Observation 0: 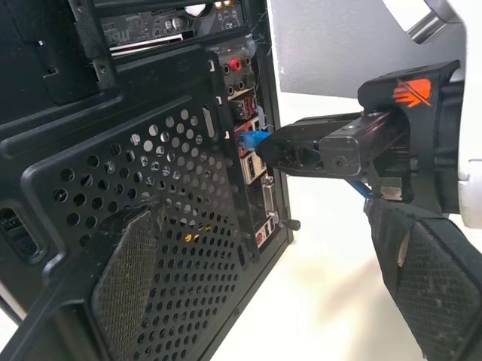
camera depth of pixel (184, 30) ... 192 millimeters
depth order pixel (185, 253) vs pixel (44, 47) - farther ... Pixel (185, 253)
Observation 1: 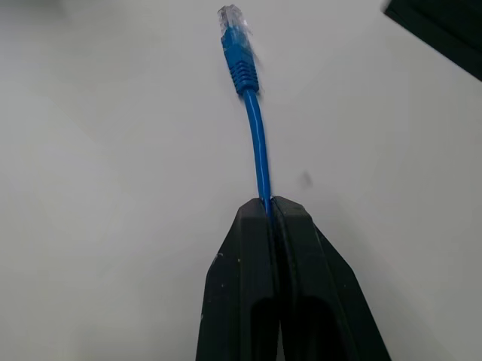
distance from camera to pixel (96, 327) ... 92 millimeters
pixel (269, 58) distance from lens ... 144 millimeters
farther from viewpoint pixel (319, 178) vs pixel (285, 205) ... Pixel (319, 178)
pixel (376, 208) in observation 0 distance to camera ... 94 millimeters
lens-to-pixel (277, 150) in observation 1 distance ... 122 millimeters
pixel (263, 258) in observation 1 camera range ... 64 millimeters
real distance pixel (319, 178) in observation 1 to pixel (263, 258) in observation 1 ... 63 millimeters
